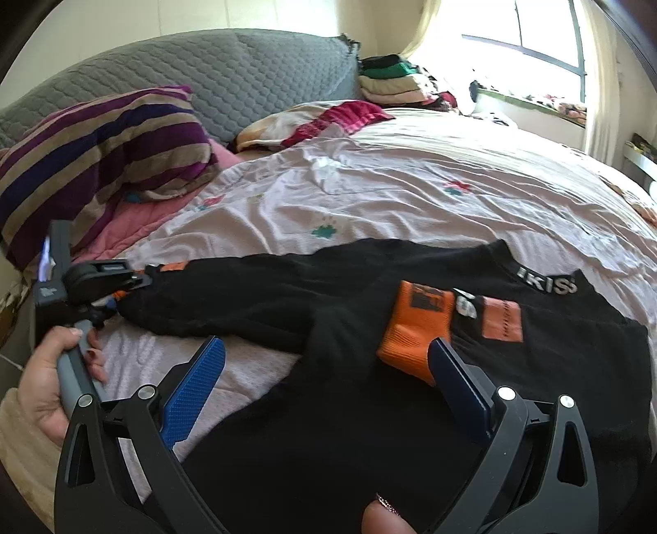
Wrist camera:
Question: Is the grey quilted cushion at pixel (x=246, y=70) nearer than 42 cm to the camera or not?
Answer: No.

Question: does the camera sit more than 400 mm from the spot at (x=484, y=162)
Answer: Yes.

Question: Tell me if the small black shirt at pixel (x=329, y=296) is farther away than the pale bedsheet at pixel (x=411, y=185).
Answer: No.

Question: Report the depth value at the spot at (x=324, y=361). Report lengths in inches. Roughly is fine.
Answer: About 7 in from the camera.

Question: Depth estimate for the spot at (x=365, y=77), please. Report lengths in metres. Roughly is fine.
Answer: Around 1.41 m.

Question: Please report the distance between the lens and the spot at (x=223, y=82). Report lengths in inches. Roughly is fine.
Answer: The camera is 27 in from the spot at (x=223, y=82).

